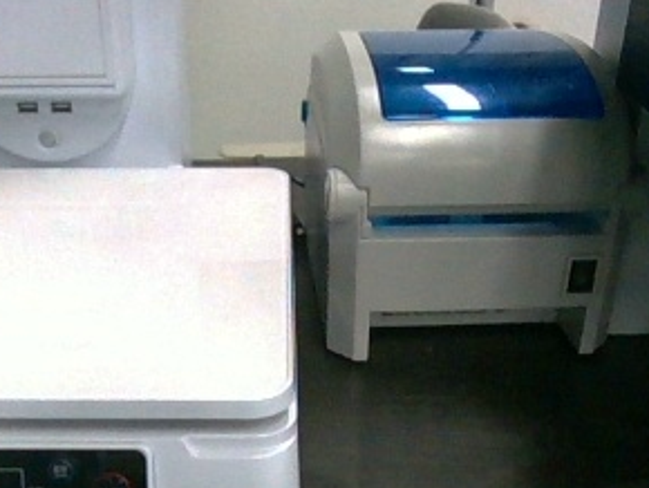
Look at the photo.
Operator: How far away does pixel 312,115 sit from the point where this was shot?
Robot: 25.0in.
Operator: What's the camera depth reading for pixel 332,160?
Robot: 21.0in.
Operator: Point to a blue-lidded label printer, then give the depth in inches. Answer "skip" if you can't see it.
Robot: 464,177, 20.2in
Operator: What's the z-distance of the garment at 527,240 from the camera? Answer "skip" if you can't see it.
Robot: skip
